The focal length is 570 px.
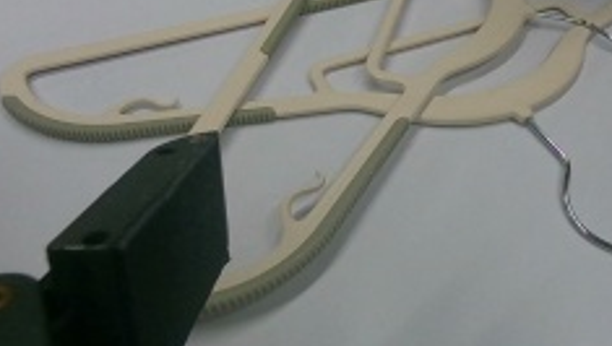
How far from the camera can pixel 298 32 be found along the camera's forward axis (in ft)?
0.97

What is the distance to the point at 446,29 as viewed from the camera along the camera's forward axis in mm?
290

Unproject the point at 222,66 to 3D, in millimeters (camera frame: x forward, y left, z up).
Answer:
(281, 40, 53)

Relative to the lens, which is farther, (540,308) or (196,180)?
(540,308)

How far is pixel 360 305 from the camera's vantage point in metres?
0.19

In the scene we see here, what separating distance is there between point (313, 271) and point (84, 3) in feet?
0.70

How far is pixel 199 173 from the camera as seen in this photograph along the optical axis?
0.09 metres

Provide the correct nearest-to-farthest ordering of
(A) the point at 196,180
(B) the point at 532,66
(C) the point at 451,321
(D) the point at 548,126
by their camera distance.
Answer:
(A) the point at 196,180
(C) the point at 451,321
(D) the point at 548,126
(B) the point at 532,66

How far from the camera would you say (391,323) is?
18.9 cm

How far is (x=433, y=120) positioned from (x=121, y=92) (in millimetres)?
144

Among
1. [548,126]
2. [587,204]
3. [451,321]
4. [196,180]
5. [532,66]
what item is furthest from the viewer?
[532,66]

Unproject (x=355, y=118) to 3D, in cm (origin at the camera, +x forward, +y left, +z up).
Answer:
(25.3, -2.3, 2.5)

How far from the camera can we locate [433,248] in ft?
0.68

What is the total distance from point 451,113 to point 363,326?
10.8 centimetres

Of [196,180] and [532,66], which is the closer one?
[196,180]

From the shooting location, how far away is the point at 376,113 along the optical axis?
25.3 centimetres

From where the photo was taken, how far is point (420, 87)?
10.27 inches

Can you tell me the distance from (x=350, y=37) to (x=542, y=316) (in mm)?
170

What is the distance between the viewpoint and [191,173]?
0.09 metres

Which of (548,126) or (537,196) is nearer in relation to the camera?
(537,196)

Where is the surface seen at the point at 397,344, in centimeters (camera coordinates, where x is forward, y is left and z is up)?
(18.4, -3.0, -5.5)

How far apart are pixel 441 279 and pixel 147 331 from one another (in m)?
0.14

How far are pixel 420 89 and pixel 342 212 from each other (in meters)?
0.08
